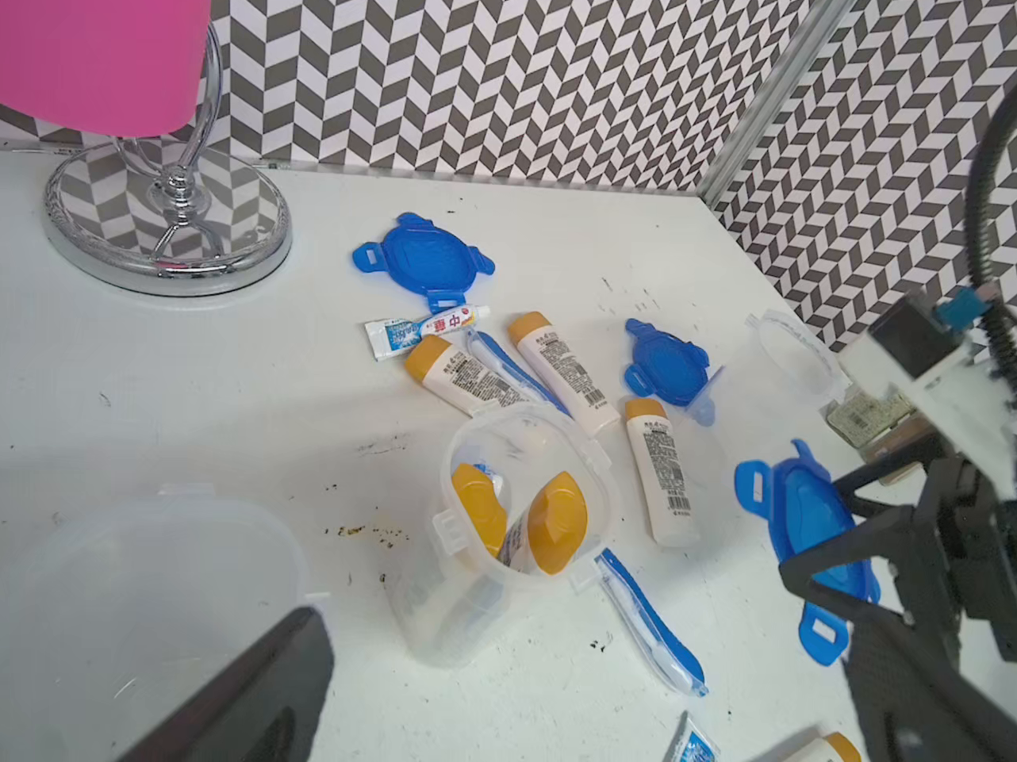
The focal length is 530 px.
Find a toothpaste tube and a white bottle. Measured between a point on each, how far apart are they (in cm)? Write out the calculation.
Toothpaste tube: pixel (393, 334), depth ≈ 41.7 cm
White bottle: pixel (562, 373), depth ≈ 45.4 cm
Offset across the image ≈ 13.6 cm
Depth offset = 45.4 - 41.7 = 3.7 cm
Total distance = √(offset across the image² + depth offset²) = √(13.6² + 3.7²) = 14.1 cm
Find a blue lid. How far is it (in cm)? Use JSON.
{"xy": [424, 258], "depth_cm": 48.6}
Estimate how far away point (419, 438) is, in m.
0.38
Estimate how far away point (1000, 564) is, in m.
0.22
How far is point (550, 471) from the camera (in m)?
0.27
